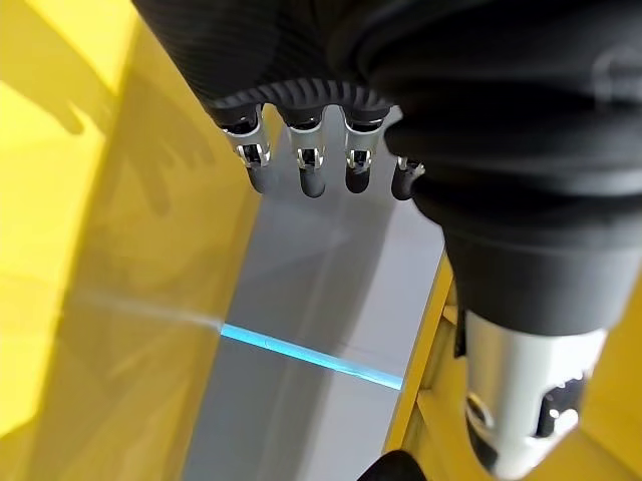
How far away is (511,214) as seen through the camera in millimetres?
49

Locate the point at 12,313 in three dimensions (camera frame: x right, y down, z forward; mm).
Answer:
(-152, 26, 151)

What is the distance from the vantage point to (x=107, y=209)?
0.618 feet

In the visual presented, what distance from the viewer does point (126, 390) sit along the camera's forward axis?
0.27 metres

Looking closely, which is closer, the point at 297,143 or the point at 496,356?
the point at 496,356

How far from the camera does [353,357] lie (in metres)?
0.51

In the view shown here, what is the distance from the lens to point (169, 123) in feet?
0.71

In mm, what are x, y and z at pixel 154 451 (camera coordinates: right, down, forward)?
(-206, 230, 375)

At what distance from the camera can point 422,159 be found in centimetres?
5.9

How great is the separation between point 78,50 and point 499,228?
0.626 ft

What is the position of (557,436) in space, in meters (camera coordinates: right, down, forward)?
(0.048, 0.037, 0.066)

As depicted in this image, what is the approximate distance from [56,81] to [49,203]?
5.6 centimetres

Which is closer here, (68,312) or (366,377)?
(68,312)

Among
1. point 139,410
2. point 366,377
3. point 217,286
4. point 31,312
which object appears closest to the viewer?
point 31,312

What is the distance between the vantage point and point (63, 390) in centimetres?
20.0

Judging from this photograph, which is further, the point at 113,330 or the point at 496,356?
the point at 113,330

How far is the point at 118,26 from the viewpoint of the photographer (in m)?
0.16

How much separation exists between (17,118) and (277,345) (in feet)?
1.37

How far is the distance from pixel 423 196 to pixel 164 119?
213 mm

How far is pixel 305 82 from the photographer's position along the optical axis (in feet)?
0.28

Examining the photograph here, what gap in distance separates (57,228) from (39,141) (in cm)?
4.4

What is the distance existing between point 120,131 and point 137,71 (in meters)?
0.04

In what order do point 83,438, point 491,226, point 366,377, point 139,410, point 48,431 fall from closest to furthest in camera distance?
point 491,226, point 48,431, point 83,438, point 139,410, point 366,377
